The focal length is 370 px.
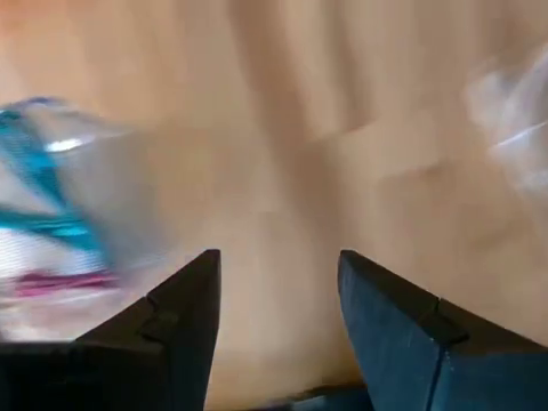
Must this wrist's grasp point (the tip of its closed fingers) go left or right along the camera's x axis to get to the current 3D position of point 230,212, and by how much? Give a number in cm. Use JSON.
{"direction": "left", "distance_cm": 4.1}

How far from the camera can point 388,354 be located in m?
0.077

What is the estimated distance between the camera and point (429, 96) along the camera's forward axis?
11.13 inches

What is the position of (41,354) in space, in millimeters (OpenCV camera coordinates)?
(-23, 15, 34)

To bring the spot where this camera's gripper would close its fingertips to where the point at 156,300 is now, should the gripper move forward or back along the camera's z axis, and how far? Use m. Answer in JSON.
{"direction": "back", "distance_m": 0.037}

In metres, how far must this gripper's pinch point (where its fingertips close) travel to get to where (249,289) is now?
0.219

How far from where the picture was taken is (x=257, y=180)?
308 mm

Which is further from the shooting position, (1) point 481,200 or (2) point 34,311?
(2) point 34,311

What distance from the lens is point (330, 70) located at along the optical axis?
0.950 feet

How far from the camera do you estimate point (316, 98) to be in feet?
0.962

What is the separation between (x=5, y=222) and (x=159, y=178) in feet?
0.545

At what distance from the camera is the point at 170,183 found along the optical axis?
318 mm

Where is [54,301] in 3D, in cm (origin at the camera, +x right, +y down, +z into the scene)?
(-21.6, 9.5, 34.8)

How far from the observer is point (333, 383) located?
0.321 meters

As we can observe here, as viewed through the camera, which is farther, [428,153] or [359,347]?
[428,153]

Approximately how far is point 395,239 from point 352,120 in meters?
0.100

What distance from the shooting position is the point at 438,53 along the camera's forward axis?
0.278 meters

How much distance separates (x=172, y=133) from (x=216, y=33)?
8.8 cm

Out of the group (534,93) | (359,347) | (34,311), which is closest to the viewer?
(359,347)

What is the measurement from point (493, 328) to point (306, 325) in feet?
0.876

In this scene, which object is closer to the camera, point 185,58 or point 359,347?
point 359,347

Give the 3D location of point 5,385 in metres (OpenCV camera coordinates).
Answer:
(-0.026, 0.017, 0.034)

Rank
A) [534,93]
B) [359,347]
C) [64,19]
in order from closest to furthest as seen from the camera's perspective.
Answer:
[359,347], [534,93], [64,19]

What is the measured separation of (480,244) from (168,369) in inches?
11.56

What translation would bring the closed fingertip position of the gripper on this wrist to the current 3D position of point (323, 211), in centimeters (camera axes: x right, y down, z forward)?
(3.6, -1.5, 19.4)

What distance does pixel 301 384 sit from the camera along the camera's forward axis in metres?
0.325

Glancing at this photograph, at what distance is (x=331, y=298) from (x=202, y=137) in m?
0.173
